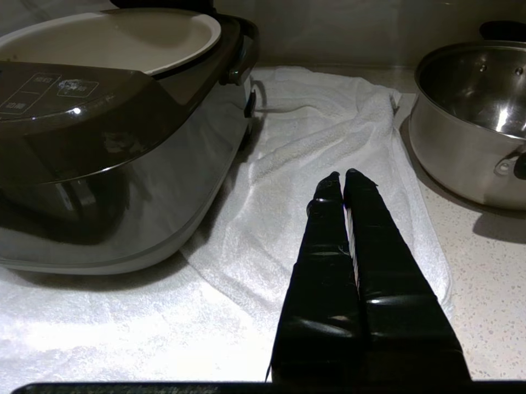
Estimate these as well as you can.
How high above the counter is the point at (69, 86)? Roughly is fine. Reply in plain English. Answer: It's 205 mm up.
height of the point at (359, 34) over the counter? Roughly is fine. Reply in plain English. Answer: Its height is 87 mm.
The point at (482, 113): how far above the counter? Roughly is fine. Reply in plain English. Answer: It's 36 mm up.
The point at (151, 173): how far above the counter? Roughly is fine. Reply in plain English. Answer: It's 140 mm up.
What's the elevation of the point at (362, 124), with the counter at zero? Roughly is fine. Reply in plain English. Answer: Its height is 24 mm.
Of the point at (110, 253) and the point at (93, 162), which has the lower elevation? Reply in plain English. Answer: The point at (110, 253) is lower.
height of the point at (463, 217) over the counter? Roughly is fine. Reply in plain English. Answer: It's 0 mm up.
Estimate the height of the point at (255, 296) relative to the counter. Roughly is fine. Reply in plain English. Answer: Its height is 17 mm.
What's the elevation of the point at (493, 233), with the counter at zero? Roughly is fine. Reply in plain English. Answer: Its height is 0 mm.
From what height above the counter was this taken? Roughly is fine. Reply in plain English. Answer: It's 316 mm up.
